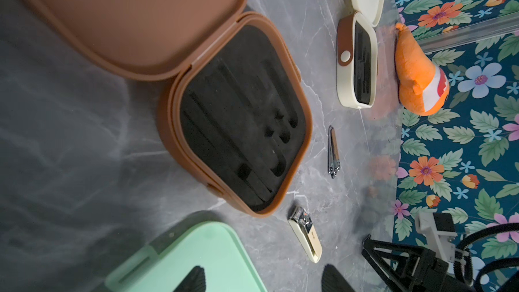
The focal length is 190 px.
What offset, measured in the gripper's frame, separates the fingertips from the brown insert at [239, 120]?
Left 1.8 cm; up 5.6 cm; forward 6.1 cm

